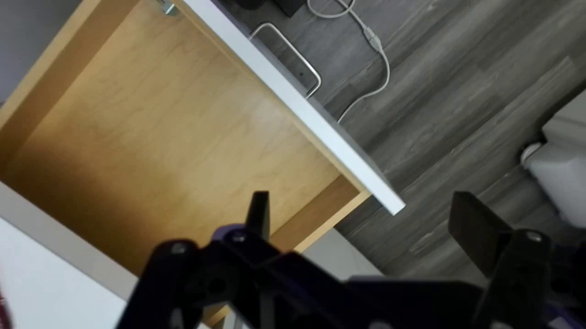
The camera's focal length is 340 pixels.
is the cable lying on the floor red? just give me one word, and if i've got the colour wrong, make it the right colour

white

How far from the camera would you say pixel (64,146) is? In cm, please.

48.3 centimeters

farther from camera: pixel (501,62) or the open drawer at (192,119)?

pixel (501,62)

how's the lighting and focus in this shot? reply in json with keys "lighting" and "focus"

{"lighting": "fairly dim and uneven, with the gripper mostly in dark shadow", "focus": "a bit soft overall, but the main things are clear enough to make out"}

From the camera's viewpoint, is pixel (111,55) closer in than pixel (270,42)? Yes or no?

yes

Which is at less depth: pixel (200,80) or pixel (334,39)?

pixel (200,80)

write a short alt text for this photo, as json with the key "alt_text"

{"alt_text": "a robot gripper's view down into an empty open drawer above a grey wood-look floor"}

